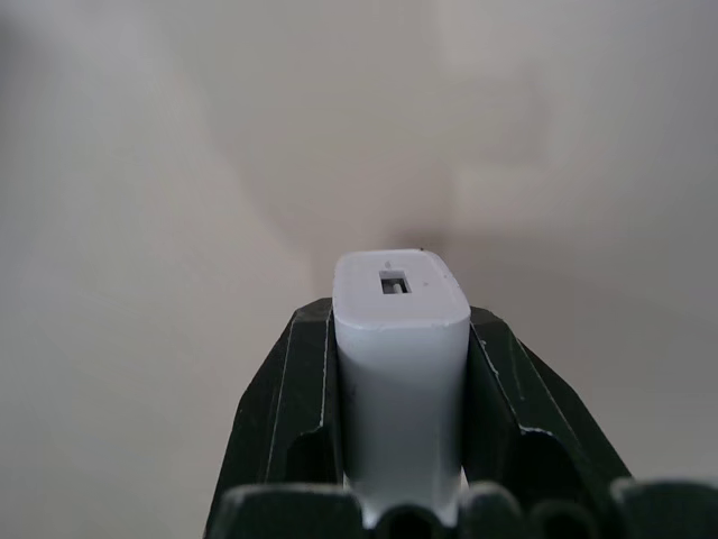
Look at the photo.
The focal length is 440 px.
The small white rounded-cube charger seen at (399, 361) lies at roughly 6.9 cm from the camera.
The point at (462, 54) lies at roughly 11.4 cm from the camera.
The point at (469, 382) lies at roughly 7.5 cm from the camera.
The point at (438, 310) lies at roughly 7.2 cm from the camera.
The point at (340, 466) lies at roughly 6.8 cm from the camera.
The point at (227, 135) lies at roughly 12.5 cm from the camera.
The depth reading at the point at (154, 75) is 12.1 cm.
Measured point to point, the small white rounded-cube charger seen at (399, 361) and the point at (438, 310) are 1.0 cm apart.
